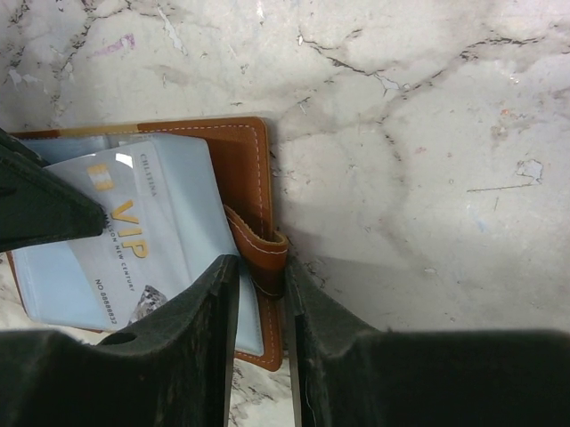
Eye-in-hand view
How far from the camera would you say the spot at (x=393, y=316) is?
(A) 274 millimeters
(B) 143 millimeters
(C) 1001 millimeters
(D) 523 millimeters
B
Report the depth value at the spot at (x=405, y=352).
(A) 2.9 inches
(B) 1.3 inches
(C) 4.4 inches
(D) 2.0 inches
B
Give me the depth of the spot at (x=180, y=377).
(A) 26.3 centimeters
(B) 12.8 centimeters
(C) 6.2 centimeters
C
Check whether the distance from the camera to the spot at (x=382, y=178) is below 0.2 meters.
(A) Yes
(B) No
A
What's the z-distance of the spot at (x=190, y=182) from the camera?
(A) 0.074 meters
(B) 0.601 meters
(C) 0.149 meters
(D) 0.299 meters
C
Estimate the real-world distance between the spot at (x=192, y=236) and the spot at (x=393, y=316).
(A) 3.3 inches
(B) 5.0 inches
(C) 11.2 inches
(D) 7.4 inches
A
